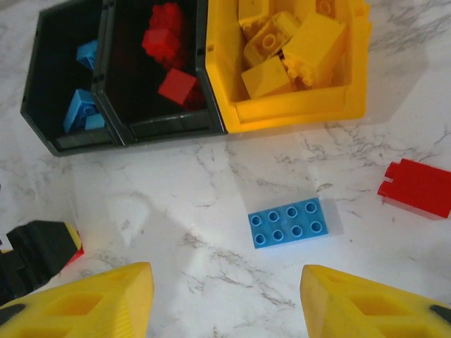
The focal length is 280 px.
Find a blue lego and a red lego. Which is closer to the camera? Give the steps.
Blue lego: pixel (298, 221), depth ≈ 23.3 cm
Red lego: pixel (418, 188), depth ≈ 19.4 cm
Depths: 19.4 < 23.3
Closer: red lego
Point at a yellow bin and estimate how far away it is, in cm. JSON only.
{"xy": [342, 101], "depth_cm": 22.1}
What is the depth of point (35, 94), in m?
0.330
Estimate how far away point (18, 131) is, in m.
0.450
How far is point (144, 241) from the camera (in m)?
0.311
